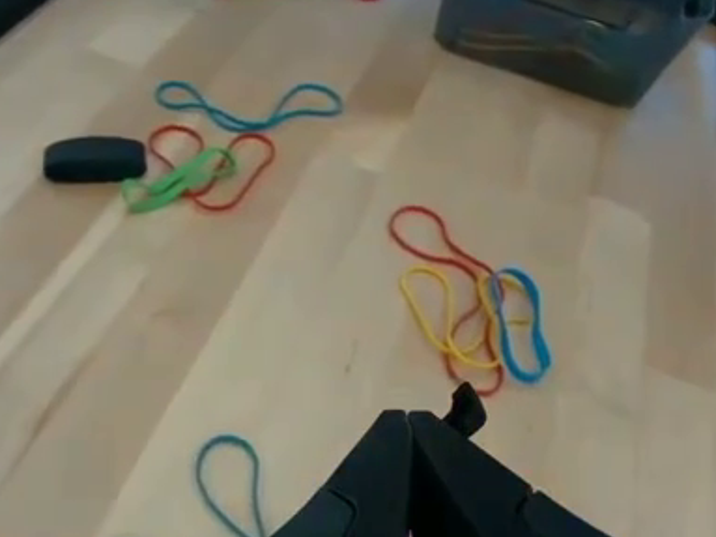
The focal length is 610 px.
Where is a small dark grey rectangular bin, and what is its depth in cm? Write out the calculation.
Location: (591, 40)
Opposite edges: (445, 48), (683, 48)
Span in the image = 683 − 445 = 238 px
Real span ≈ 17.6 cm
Depth = focal length × real span / span in the image = 610 × 17.6 / 238 = 45.1 cm
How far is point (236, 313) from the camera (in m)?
0.330
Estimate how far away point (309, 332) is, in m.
0.331
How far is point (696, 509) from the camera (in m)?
0.309
